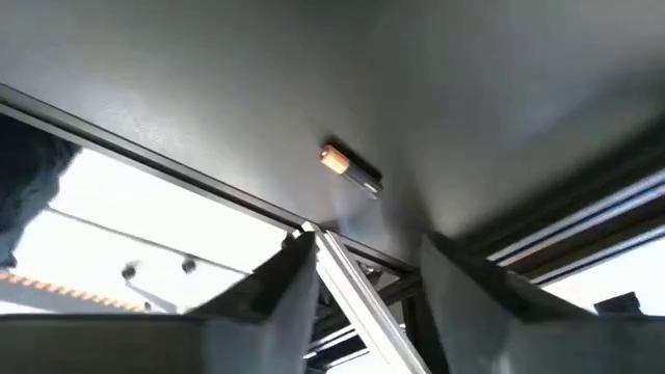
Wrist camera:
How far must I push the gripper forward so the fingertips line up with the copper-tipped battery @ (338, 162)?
Roughly 0.080 m
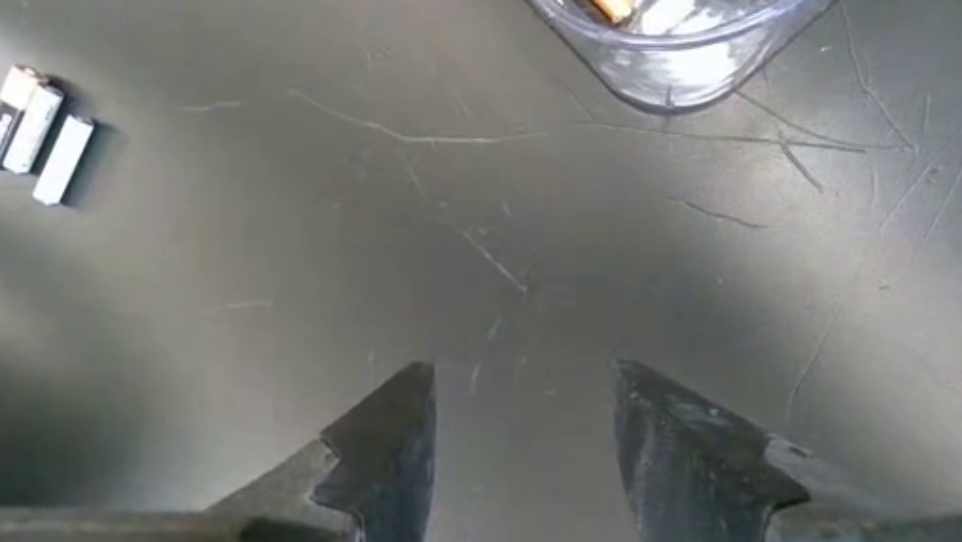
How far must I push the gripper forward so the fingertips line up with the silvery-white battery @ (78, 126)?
Roughly 0.180 m
